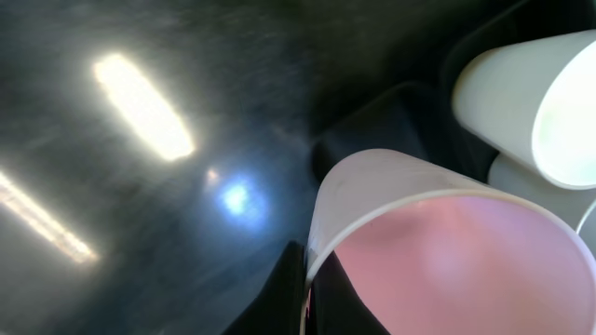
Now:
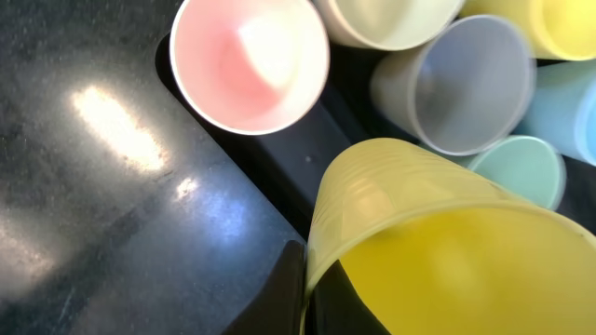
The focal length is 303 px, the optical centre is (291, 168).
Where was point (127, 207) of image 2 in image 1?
[229, 268]
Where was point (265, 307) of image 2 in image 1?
on the gripper
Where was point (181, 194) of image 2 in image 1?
hidden
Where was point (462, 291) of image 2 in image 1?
out of view
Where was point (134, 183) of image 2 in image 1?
[240, 247]
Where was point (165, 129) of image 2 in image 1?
[278, 198]
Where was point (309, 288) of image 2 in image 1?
on the gripper
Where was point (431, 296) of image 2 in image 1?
out of view
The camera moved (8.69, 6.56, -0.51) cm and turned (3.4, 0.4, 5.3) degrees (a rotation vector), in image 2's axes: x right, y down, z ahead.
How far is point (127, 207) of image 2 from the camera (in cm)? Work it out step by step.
Match in image 1: (229, 268)
Lens distortion: small
Corrected for the turn = (229, 268) rotated by (-3.4, -0.4, -5.3) degrees = (236, 294)
Shift in x = 236 - 127 = 109 px
Pixels from centre = 236 - 291 = -55 px
Depth = (focal length · move right - pixels from centre · move ahead) / shift = (303 · 8.69 - (-55) · (-0.51)) / 109 = (2633.07 - 28.05) / 109 = 2605.02 / 109 = 23.9 cm
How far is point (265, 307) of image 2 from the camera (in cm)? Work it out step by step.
Match in image 1: it moves with the camera, so can't triangulate
Depth by eye ≈ 6.6 cm
